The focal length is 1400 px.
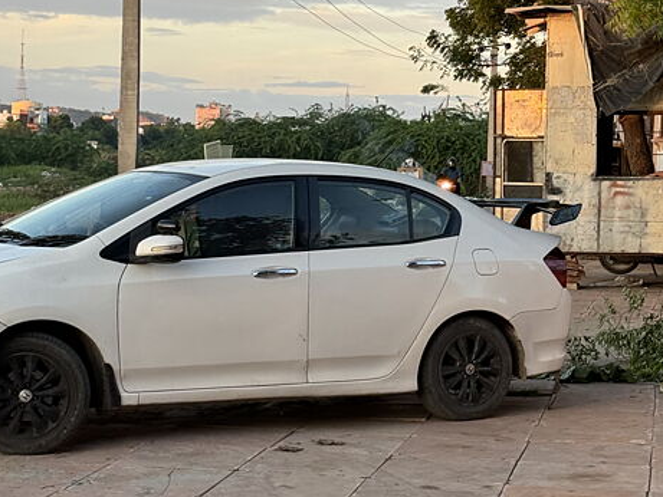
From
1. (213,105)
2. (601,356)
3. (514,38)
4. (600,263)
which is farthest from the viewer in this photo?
(213,105)

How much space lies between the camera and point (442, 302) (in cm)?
865

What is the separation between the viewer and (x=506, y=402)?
9579 mm

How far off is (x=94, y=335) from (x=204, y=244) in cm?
87

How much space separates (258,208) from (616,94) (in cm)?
1030

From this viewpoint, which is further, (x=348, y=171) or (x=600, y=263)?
(x=600, y=263)

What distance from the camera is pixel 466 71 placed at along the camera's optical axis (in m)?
28.0

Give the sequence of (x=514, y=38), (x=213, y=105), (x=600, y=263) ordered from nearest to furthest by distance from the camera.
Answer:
1. (x=600, y=263)
2. (x=514, y=38)
3. (x=213, y=105)

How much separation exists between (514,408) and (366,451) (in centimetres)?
179

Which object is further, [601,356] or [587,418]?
[601,356]

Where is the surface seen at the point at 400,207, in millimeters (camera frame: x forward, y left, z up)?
(8763, -429, 255)

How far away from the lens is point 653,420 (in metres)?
8.97

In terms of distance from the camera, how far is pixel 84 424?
816cm

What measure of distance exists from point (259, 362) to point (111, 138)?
5355 cm

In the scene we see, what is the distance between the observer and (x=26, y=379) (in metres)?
7.57

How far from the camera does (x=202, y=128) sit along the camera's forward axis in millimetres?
42880

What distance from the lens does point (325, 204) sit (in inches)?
336

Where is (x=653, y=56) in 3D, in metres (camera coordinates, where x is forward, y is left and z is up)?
(17.44, -3.96, 2.36)

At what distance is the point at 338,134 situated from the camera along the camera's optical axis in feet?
134

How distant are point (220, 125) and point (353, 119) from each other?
3933 millimetres

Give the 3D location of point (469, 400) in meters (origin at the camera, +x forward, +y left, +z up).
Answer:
(8.81, -0.86, -0.95)

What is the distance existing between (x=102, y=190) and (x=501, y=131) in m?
12.4
